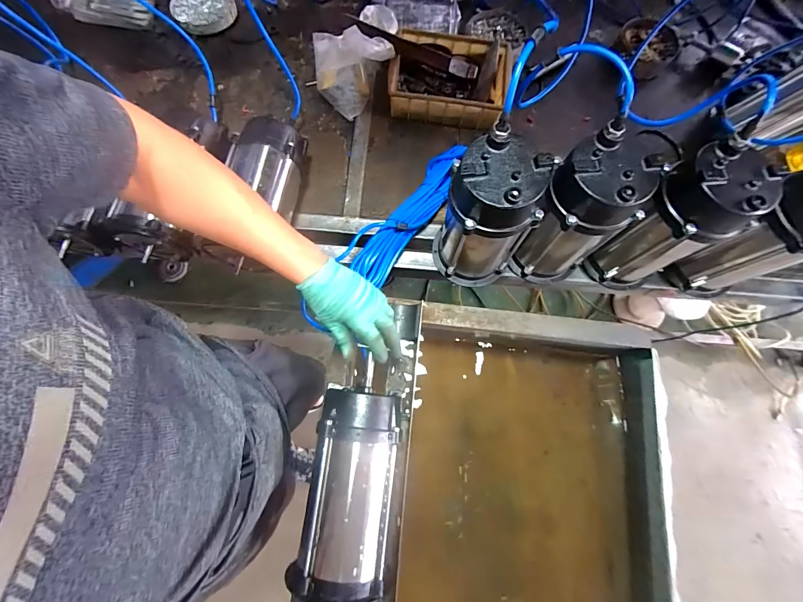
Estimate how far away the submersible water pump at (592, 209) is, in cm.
54.5
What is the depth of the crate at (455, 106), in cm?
74.3
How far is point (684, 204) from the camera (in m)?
0.486
